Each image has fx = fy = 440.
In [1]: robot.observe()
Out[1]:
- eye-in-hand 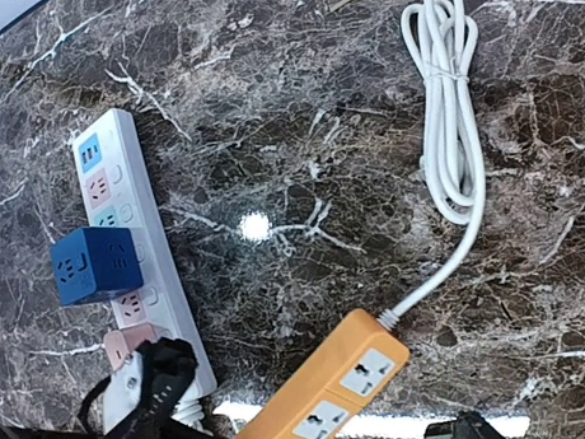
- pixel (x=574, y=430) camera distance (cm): 26.0
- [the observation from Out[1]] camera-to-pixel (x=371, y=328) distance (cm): 28.0
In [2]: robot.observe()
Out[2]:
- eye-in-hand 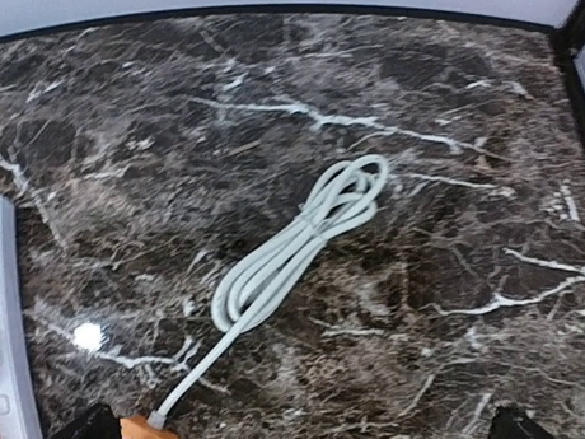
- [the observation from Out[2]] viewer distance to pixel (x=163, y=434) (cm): 29.7
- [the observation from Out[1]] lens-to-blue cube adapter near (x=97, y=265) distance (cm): 34.6
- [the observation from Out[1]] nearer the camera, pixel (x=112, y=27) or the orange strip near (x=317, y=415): orange strip near (x=317, y=415)
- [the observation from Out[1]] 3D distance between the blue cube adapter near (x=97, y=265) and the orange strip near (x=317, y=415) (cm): 21.7
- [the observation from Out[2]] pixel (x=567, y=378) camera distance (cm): 31.4
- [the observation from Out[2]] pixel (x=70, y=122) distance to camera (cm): 41.5
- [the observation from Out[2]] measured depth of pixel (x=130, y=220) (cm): 37.6
